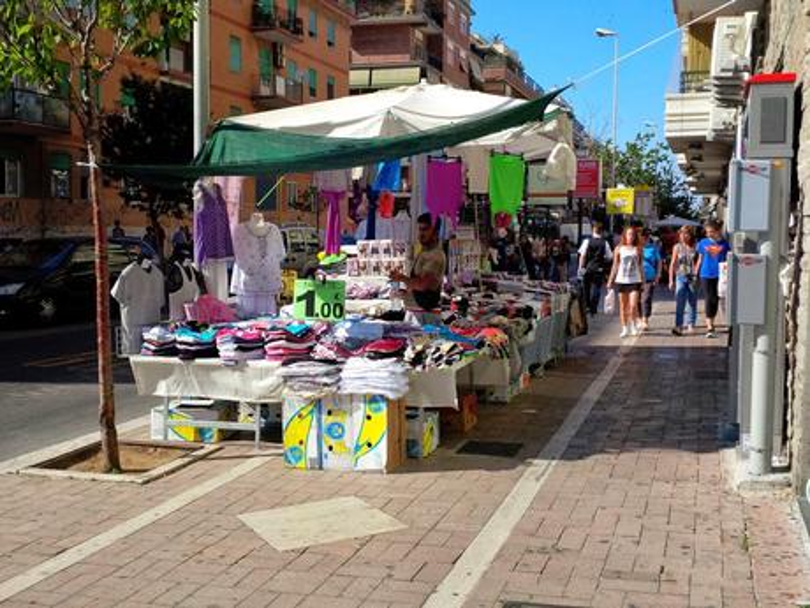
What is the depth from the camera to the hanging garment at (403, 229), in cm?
1148.4
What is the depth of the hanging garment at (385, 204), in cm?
1158.6
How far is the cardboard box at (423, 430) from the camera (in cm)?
720.7
